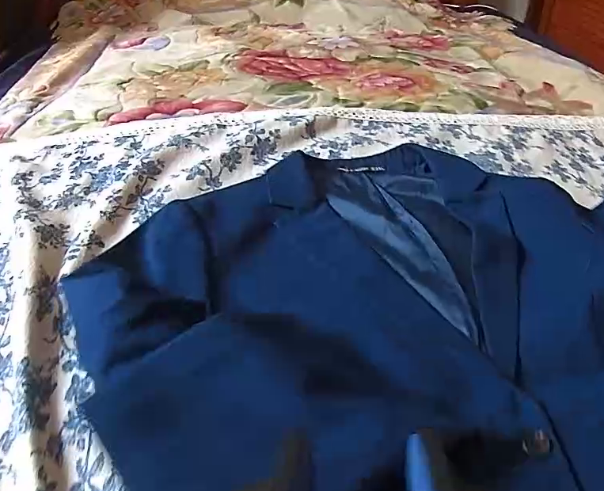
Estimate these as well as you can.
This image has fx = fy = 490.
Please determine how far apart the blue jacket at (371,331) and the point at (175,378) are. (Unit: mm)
142
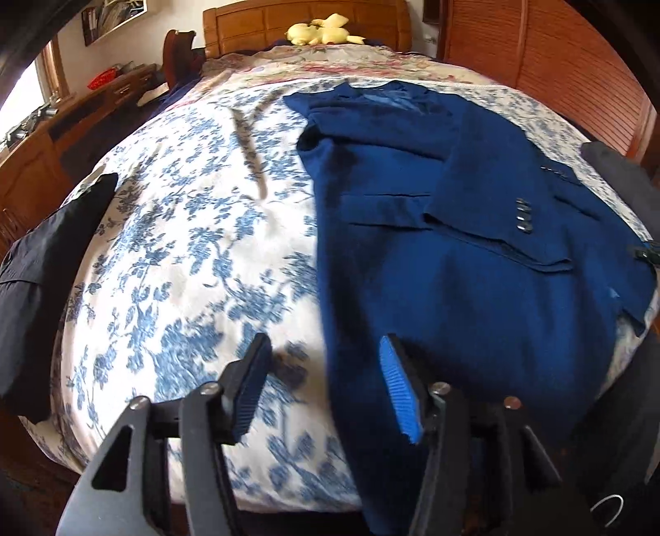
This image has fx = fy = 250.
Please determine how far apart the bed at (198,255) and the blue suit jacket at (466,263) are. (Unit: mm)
199
